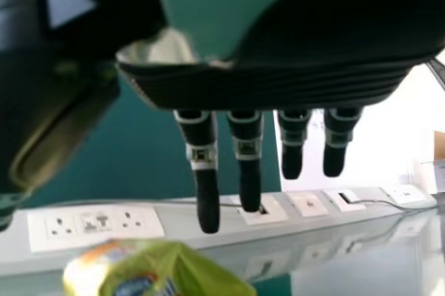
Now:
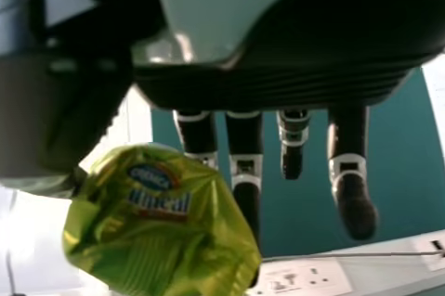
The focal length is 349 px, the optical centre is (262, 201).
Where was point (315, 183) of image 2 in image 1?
[140, 132]
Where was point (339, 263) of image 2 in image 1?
[155, 210]
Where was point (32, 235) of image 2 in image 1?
out of view
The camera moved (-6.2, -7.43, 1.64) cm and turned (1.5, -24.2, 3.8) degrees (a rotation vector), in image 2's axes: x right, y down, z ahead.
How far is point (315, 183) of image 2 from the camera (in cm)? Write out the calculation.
In image 1: (140, 132)
Lens distortion: too large to triangulate
Estimated depth: about 67.5 cm
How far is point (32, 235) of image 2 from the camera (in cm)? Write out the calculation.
In image 1: out of view, so can't triangulate
Estimated depth: about 53.5 cm
